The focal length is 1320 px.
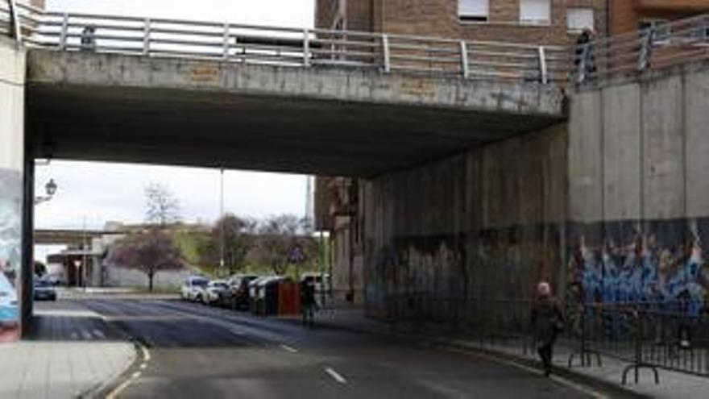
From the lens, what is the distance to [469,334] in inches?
1337

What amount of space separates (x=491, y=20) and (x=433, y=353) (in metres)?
28.4

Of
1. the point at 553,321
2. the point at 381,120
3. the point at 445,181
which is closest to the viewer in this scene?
the point at 553,321

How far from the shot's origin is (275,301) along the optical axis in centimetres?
5469

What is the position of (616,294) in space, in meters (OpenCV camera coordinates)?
(5.92, 2.15, 29.73)

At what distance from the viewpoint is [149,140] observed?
1545 inches

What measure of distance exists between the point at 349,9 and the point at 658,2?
1362 centimetres

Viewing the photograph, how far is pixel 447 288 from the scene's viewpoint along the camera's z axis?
40031mm

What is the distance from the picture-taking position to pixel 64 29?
2989cm

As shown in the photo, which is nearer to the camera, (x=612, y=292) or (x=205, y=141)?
(x=612, y=292)

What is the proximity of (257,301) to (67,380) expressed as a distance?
36912mm

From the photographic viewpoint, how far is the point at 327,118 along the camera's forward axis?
33625mm

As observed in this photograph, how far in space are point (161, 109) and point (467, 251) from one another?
10.2m

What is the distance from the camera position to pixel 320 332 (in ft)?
126

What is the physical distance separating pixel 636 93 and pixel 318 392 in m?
13.6

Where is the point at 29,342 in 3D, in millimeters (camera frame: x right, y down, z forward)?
(-7227, 3188, 29297)

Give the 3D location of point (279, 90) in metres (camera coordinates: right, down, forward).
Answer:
(-1.72, -2.51, 30.47)

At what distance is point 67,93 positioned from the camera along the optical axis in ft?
101

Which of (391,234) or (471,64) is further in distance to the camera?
(391,234)

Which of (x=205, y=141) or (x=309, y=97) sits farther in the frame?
(x=205, y=141)

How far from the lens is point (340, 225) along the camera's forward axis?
6888cm

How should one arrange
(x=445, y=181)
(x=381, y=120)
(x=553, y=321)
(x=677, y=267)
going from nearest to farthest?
1. (x=553, y=321)
2. (x=677, y=267)
3. (x=381, y=120)
4. (x=445, y=181)

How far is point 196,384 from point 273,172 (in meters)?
30.1
